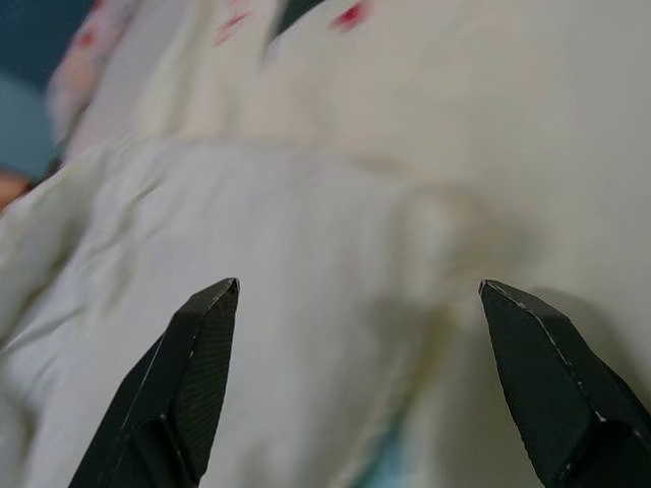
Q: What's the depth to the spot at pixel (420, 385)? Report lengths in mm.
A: 120 millimeters.
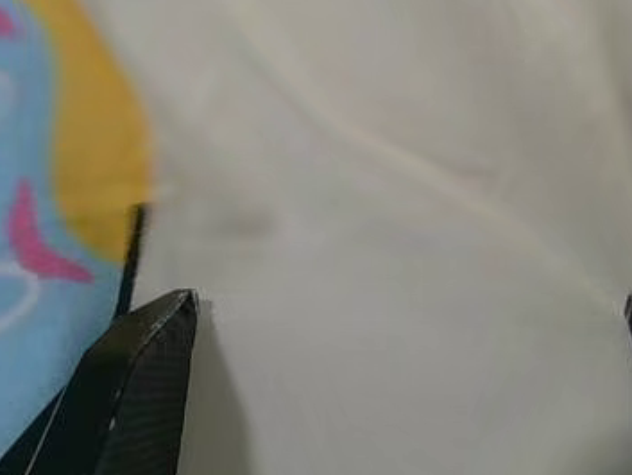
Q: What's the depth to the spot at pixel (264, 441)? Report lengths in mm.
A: 105 millimeters.
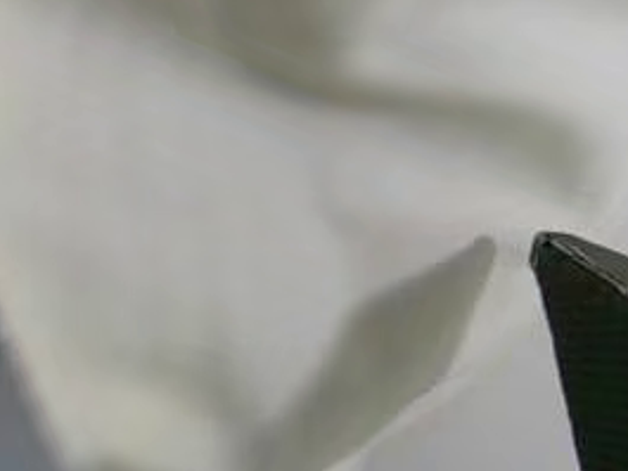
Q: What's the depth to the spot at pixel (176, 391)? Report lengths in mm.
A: 109 millimeters.
